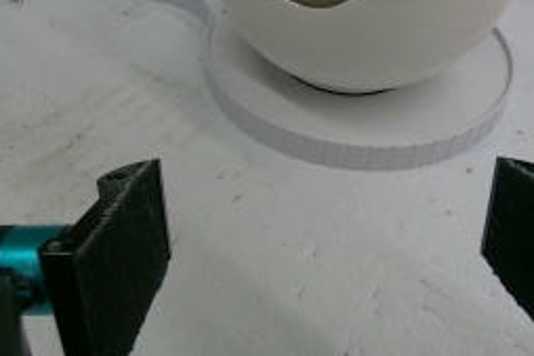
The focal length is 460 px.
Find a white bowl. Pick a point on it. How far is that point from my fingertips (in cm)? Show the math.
Where the fingertips would meet: at (325, 239), depth ≈ 11.2 cm
White bowl: at (368, 43), depth ≈ 17.2 cm
Forward = object depth - fingertip depth = 17.2 - 11.2 = 6.0 cm
Right of the fingertips ≈ 2.1 cm
Down from the fingertips ≈ -7.0 cm
Straight-line distance = √(forward² + right² + down²) = √(6.0² + 2.1² + (-7.0)²) = 9.5 cm
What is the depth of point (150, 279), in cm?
9.8
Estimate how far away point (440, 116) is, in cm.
21.6
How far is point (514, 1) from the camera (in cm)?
31.1
